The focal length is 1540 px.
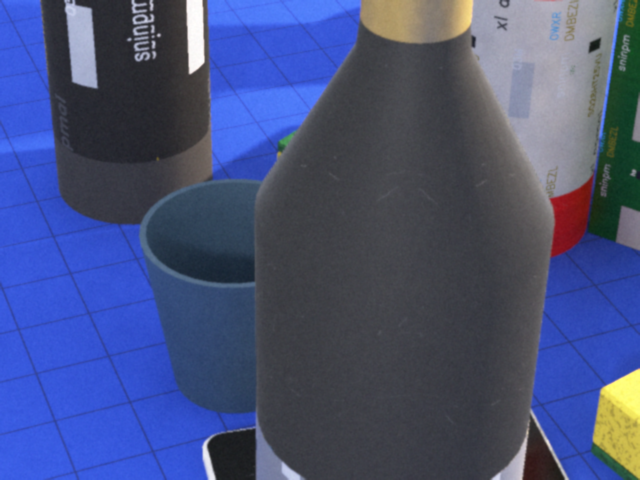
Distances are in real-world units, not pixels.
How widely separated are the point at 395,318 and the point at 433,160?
4.5 cm

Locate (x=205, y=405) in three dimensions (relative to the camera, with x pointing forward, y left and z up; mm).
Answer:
(724, 54, -78)

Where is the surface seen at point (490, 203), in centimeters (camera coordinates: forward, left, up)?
(42.0, -4.7, 1.0)

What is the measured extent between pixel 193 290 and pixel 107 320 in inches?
4.82

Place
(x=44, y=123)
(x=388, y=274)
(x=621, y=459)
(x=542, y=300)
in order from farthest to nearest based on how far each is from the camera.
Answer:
1. (x=44, y=123)
2. (x=621, y=459)
3. (x=542, y=300)
4. (x=388, y=274)

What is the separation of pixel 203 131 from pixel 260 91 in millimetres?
130

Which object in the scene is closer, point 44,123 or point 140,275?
point 140,275

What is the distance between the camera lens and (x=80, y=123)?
0.82 metres

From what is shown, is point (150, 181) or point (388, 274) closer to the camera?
point (388, 274)

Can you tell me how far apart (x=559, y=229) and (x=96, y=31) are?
264mm

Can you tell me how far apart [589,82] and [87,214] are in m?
0.28

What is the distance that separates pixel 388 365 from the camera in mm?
431

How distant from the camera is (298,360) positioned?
0.45m

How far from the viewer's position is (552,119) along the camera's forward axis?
774mm

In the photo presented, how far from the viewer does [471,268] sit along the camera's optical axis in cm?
41.9

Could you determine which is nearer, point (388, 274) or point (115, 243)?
point (388, 274)

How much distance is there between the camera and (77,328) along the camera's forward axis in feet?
2.54

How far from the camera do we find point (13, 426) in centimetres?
71.3

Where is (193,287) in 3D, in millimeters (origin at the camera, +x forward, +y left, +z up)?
(668, 55, -21)

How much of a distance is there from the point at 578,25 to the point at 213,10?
0.37m

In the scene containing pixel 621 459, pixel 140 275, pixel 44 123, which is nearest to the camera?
pixel 621 459

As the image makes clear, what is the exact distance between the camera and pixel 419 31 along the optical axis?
1.319 ft

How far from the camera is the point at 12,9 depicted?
3.453 feet
